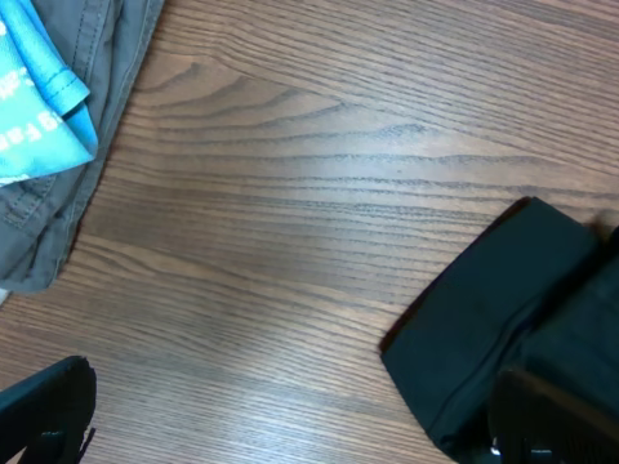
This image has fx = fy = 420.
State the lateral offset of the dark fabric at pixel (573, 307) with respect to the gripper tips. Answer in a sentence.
The sideways correction needed to align the end effector with the dark fabric at pixel (573, 307) is 17.7 cm to the right.
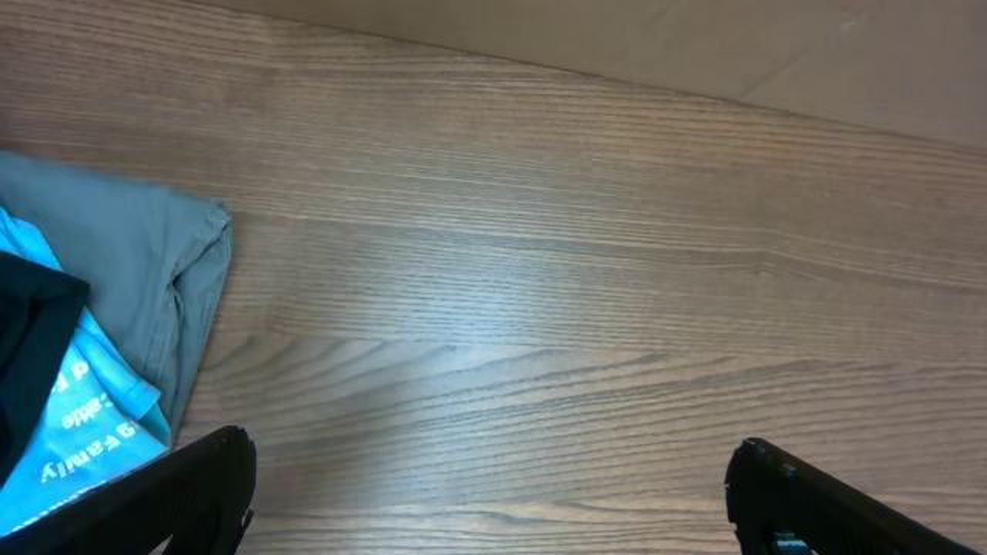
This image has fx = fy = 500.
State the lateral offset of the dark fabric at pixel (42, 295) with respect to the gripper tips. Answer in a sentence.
The sideways correction needed to align the end effector with the dark fabric at pixel (42, 295) is 21.5 cm to the left.
